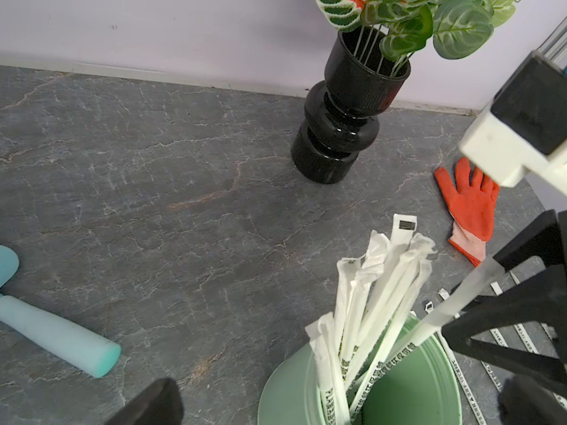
Question: In three-dimensional space, how far apart are pixel x=464, y=401 and pixel x=456, y=76? Use inches.
Answer: Roughly 22.2 inches in a straight line.

Question: In three-dimensional space, how far apart are pixel x=504, y=177 and pixel x=476, y=308? Use inches.
Answer: Roughly 2.9 inches in a straight line.

Question: In three-dimensional space, how far apart are pixel x=560, y=157 and pixel x=493, y=393? Use inches.
Answer: Roughly 15.6 inches in a straight line.

Question: Please tell me the depth of pixel x=535, y=412 as seen from the camera. Use inches.
Answer: Its depth is about 2.8 inches.

Question: Okay, pixel x=504, y=177 versus pixel x=476, y=308: which one's closer to the camera?
Answer: Pixel x=504, y=177, by the look of it.

Question: Camera distance of pixel x=464, y=401? Use inches.
Answer: Pixel x=464, y=401 sits about 14.6 inches away.

